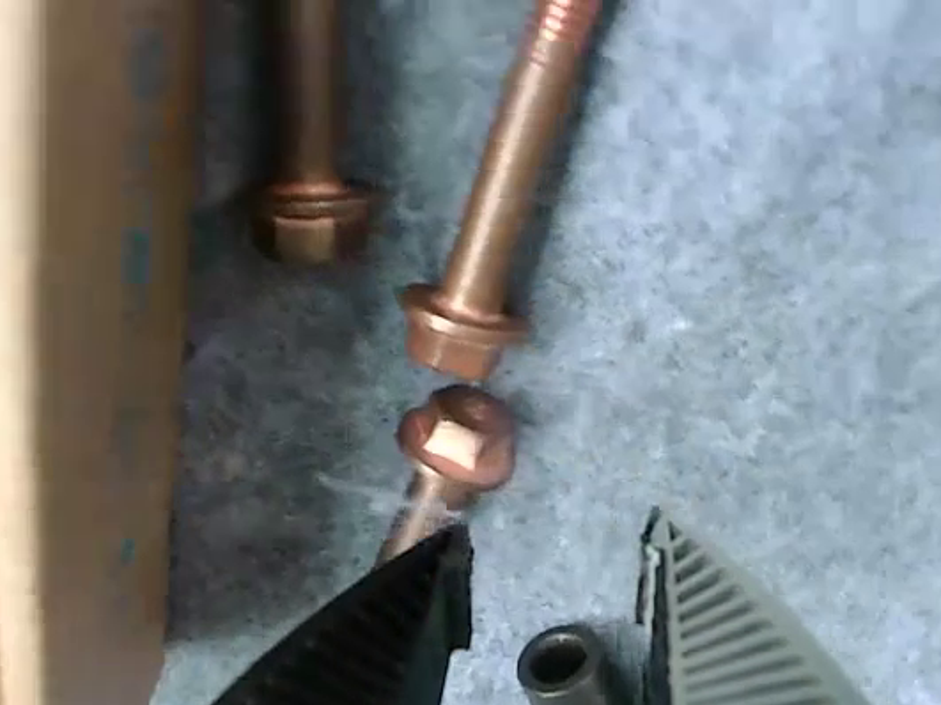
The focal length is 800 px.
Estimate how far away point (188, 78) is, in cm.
10.7
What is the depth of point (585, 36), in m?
0.110
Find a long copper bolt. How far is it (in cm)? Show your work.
Pixel: (459, 328)
Edge pixels: (450, 372), (527, 35)
Apparent size = √((527 − 450)² + (372 − 35)²) = 346 px
True size ≈ 4.8 cm
Distance from the camera = focal length × true size ÷ apparent size = 800 × 4.8 ÷ 346 = 11.1 cm
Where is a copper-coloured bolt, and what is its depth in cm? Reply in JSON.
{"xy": [456, 438], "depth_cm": 13.3}
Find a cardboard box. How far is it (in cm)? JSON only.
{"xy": [69, 89], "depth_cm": 7.5}
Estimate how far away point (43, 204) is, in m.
0.074
